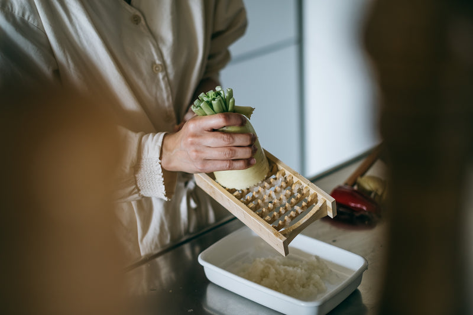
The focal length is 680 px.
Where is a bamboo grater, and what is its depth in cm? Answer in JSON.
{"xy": [274, 203], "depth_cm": 94.3}
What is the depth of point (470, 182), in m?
0.67
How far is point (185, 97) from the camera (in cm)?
118.9
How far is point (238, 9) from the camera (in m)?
1.25
